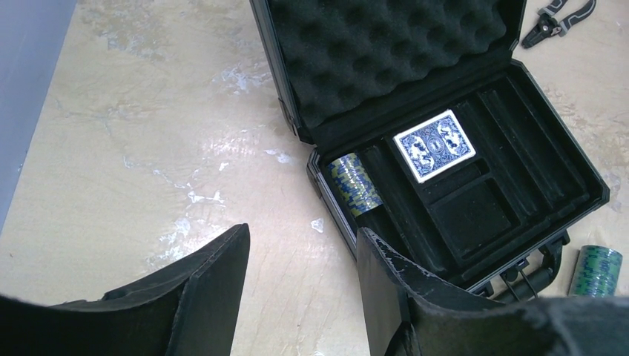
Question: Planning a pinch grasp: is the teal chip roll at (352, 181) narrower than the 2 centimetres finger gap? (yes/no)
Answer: no

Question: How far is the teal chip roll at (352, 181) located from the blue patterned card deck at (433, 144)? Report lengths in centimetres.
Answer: That's roughly 12.3 centimetres.

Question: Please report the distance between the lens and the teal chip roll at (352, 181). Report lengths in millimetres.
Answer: 353 millimetres or so.

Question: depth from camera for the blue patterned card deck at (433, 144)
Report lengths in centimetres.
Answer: I'd say 39.8 centimetres.

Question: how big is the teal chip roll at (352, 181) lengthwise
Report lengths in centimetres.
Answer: 6.5 centimetres end to end.

